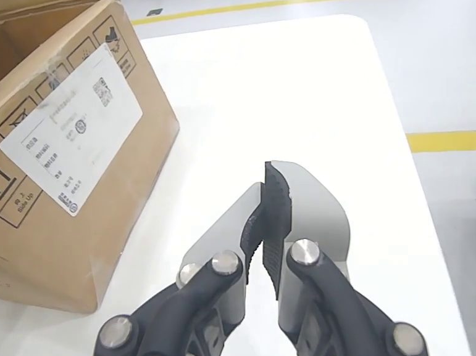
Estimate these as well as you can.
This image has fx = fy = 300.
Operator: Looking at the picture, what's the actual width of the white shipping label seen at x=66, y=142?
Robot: 2.8 in
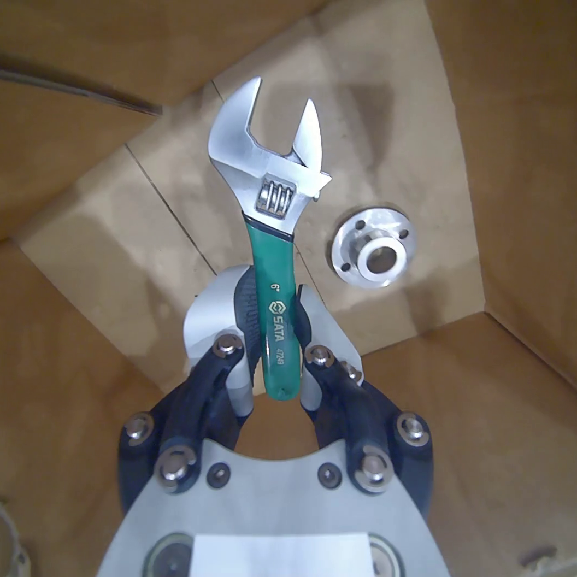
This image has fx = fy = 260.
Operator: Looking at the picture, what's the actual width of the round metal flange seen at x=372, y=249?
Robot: 1.9 in
